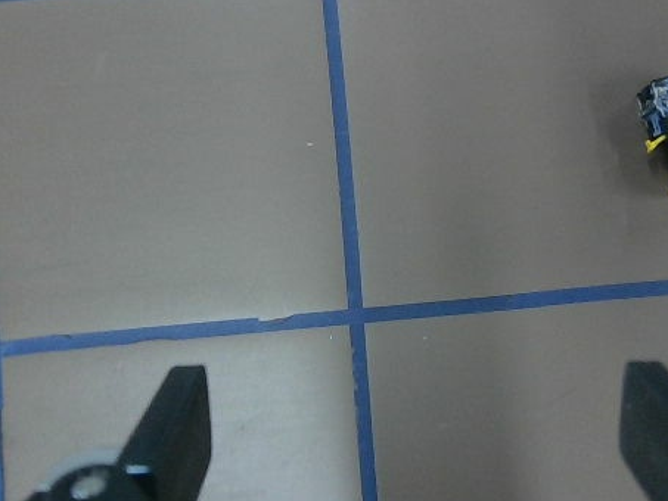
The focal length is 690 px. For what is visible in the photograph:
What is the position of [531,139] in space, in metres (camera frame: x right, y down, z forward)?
(0.129, -0.073, 0.442)

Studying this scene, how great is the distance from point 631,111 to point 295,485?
32.5cm

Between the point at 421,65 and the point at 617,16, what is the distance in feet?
0.44

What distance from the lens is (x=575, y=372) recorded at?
43.7 cm

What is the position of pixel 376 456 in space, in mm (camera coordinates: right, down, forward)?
(27, 130, 443)

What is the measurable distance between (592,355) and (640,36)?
0.21 metres

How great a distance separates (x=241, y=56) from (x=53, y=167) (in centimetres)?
14.2

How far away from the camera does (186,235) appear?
45.2 centimetres

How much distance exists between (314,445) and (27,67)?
0.31 metres

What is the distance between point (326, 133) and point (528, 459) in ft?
0.80

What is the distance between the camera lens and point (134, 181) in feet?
1.49

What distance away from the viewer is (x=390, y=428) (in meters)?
0.44

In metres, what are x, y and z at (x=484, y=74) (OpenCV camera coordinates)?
(0.099, -0.116, 0.444)

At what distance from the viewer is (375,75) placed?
1.468 feet

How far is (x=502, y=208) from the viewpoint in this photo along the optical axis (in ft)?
1.45

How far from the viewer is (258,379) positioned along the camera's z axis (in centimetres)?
44.8

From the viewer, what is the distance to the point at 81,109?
0.46m

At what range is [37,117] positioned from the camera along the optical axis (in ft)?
1.50
